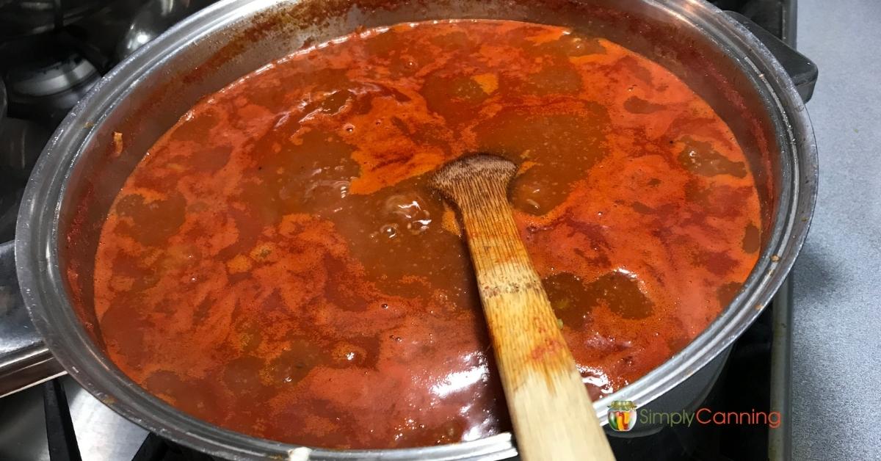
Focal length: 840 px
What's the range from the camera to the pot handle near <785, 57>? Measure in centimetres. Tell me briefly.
About 48.1 centimeters.
